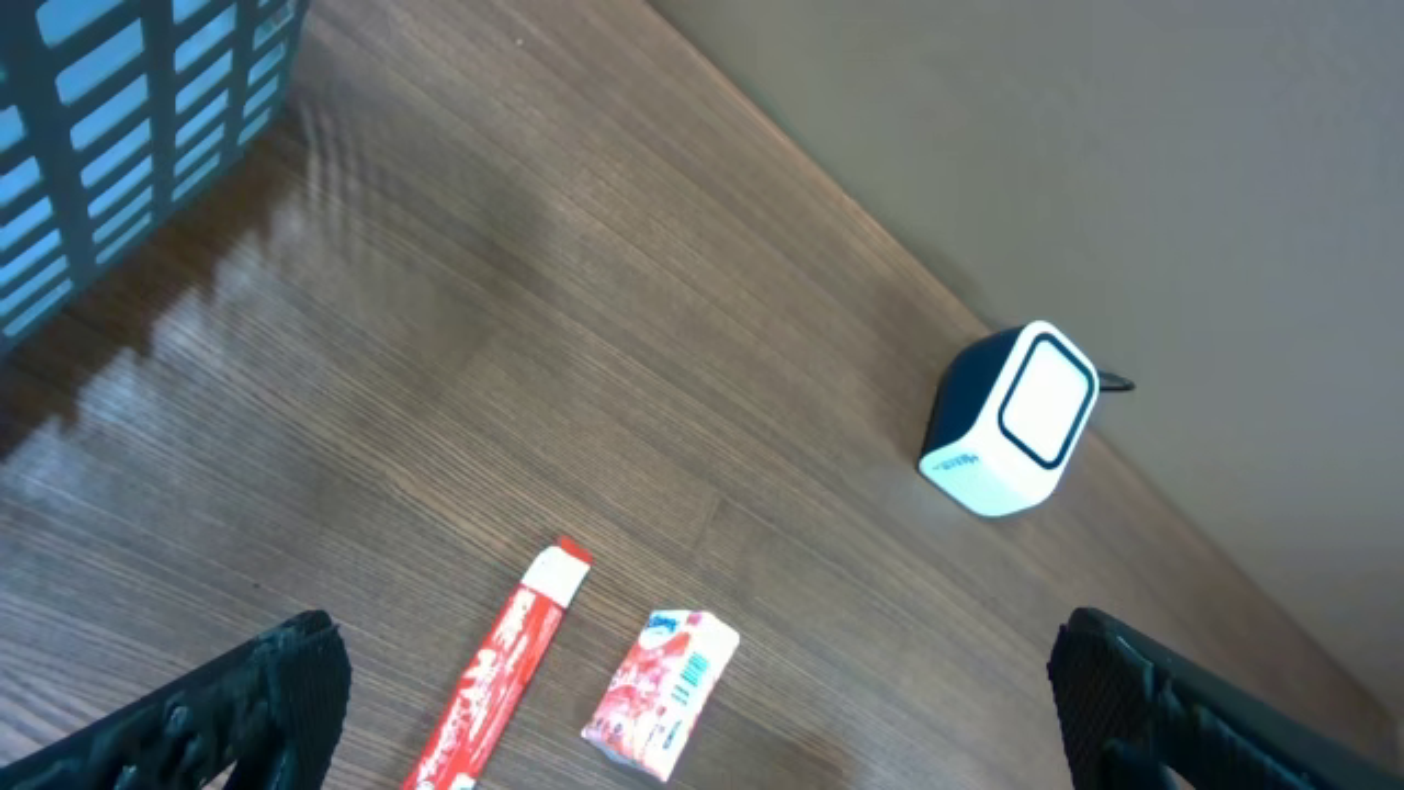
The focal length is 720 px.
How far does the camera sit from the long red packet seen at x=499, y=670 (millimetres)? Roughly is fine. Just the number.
329
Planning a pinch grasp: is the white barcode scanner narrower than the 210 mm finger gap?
yes
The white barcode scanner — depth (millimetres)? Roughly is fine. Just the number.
493
